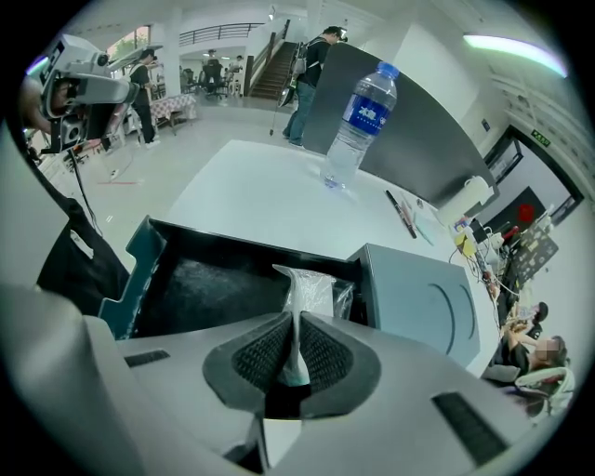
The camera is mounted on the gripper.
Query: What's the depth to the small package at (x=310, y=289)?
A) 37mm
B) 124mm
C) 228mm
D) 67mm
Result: B
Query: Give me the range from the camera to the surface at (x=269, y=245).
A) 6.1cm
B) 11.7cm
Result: B
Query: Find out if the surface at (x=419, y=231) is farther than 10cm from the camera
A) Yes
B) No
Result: A
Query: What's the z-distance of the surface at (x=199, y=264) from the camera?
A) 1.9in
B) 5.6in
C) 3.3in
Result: B
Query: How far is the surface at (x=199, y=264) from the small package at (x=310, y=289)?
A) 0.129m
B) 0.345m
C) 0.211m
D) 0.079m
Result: A
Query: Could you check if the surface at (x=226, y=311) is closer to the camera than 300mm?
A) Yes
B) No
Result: A
